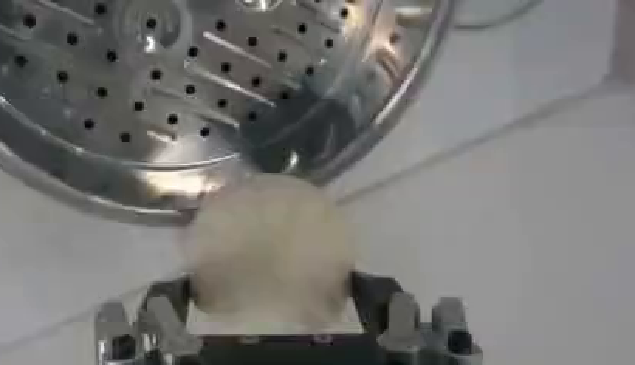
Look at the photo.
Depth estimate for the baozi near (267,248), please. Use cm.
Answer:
19.8 cm
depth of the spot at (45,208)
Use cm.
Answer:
44.7 cm
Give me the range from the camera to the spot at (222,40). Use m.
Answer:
0.320 m
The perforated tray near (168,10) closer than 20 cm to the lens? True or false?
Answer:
False
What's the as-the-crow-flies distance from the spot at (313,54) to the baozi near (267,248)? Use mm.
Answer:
189 mm
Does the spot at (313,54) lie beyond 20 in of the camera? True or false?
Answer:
False
